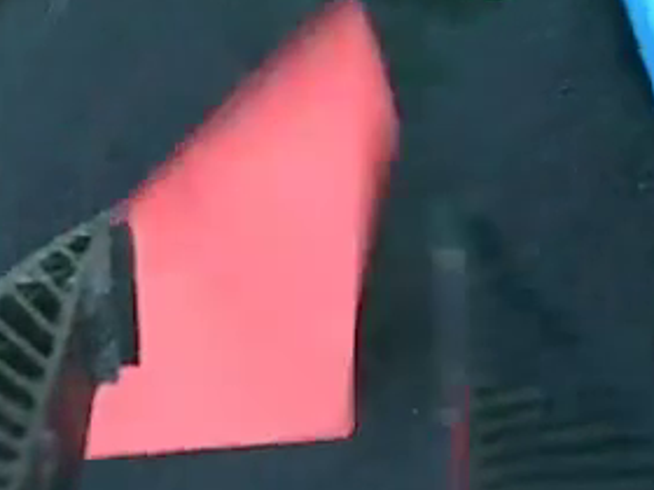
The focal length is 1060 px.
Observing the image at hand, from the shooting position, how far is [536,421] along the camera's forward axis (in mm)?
99

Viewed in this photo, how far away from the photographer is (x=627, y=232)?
0.565 feet

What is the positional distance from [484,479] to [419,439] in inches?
3.48

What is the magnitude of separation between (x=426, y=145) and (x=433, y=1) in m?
0.022

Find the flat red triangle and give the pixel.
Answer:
(251, 320)

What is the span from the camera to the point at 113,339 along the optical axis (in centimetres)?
12.0

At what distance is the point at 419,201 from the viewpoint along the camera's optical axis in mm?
162

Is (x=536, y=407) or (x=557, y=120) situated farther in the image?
(x=557, y=120)

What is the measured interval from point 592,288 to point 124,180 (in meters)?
0.076

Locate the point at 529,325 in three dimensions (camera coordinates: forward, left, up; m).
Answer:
(0.111, -0.020, -0.008)

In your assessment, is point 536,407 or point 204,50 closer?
point 536,407

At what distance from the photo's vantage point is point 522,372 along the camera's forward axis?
0.105m

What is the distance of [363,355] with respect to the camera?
0.565ft

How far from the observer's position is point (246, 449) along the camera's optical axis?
0.175m

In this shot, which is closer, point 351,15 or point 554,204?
point 351,15

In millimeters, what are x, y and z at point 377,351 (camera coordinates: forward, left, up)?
(172, -8, -17)

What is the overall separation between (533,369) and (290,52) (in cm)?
6.2

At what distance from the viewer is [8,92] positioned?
14.2 cm
